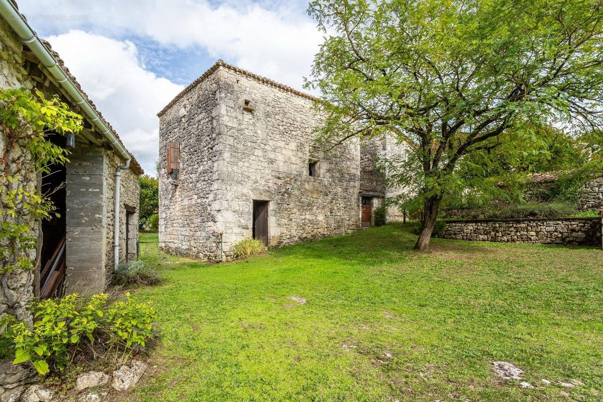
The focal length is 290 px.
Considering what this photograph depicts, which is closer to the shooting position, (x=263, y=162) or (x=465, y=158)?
(x=465, y=158)

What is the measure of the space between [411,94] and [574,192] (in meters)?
7.74

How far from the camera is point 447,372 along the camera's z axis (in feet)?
8.85

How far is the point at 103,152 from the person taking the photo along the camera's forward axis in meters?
4.96

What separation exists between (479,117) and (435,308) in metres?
5.56

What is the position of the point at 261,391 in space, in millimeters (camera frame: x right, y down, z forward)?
(-342, 1613, 2461)

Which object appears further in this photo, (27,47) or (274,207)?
(274,207)

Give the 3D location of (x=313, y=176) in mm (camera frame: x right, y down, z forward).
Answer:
(500, -1053, 12320)

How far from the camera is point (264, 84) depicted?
10617 mm

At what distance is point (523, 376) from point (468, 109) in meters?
6.43

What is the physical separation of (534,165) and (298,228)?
7.65 m

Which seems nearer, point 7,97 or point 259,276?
point 7,97

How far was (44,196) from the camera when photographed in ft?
9.93

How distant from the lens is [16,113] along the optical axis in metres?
2.33

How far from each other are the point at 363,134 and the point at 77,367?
27.1 feet

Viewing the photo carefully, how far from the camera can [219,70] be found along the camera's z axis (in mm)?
9500

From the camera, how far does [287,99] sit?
1128cm

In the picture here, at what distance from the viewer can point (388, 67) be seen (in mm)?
8219

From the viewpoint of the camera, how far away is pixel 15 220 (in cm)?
252

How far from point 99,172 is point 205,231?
4.99m

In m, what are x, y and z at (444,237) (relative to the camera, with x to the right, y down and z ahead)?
(5.51, 1.42, 11.21)

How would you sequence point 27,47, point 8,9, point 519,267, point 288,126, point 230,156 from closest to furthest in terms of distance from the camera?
point 8,9 → point 27,47 → point 519,267 → point 230,156 → point 288,126

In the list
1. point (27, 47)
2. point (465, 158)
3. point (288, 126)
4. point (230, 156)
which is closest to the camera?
point (27, 47)
